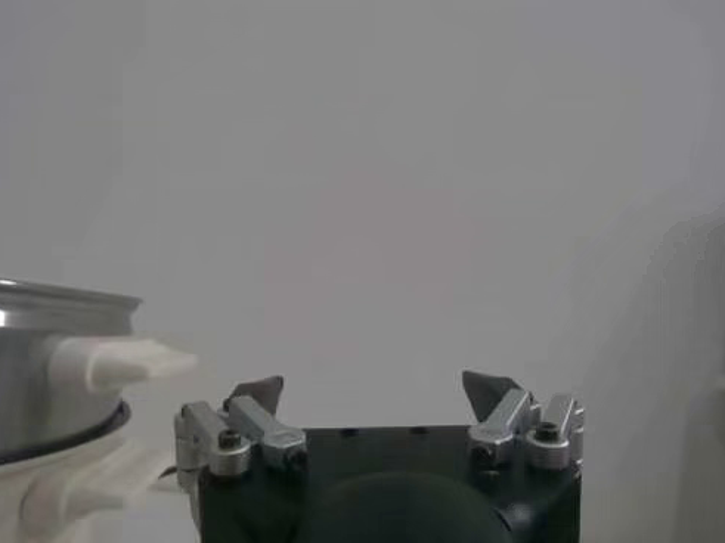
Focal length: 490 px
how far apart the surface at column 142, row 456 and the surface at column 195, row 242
37.9 cm

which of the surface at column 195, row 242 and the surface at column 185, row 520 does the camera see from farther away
the surface at column 195, row 242

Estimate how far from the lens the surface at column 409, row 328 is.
62.6 cm

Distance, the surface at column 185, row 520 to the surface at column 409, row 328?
33.2 cm

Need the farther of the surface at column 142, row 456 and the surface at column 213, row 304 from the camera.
the surface at column 213, row 304

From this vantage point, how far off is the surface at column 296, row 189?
63.0 cm

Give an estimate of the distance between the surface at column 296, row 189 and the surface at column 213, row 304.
17.9 cm

